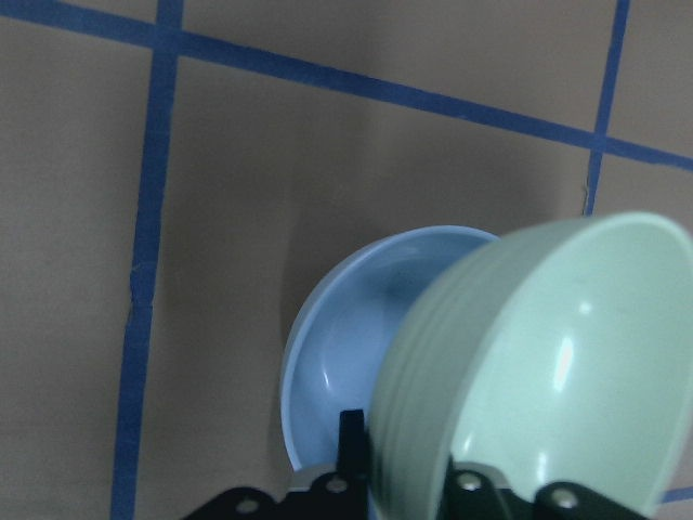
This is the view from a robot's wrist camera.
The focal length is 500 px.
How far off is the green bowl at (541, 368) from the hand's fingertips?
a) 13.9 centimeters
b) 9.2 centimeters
b) 9.2 centimeters
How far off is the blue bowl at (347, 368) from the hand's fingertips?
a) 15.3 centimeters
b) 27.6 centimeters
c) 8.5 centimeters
c) 8.5 centimeters
